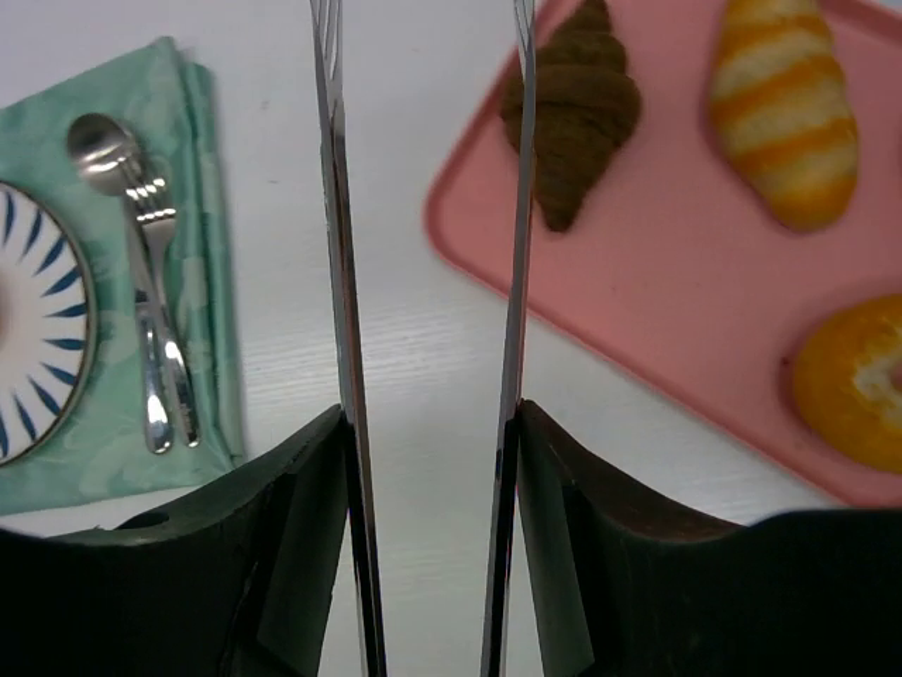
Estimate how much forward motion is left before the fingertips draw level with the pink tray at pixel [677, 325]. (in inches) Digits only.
4.4
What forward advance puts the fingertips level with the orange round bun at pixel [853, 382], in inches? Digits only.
2.4
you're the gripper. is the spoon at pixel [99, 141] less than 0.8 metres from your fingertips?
yes
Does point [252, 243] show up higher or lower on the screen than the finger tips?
higher
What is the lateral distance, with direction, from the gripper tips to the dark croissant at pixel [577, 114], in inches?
right 2.5
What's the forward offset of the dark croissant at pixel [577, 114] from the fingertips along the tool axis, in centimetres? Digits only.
16.8
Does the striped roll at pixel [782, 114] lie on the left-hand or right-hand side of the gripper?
right
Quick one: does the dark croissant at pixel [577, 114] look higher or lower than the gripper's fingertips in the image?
higher
